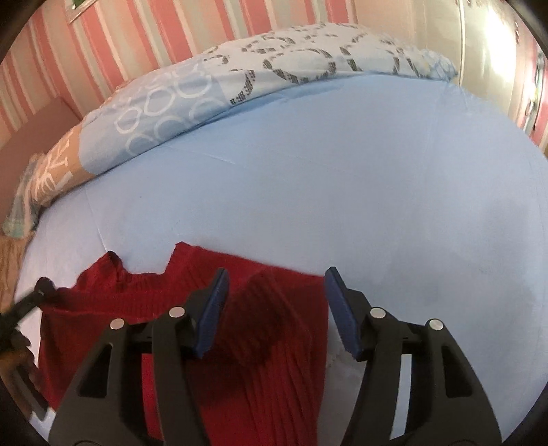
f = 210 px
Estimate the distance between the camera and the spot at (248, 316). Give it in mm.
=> approximately 154 mm
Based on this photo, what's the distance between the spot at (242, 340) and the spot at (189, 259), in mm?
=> approximately 106 mm
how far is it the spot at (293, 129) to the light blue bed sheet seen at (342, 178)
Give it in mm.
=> approximately 147 mm
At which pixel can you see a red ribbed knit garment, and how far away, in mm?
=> (266, 319), 152 mm
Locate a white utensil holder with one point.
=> This image doesn't seem to have a white utensil holder in it.
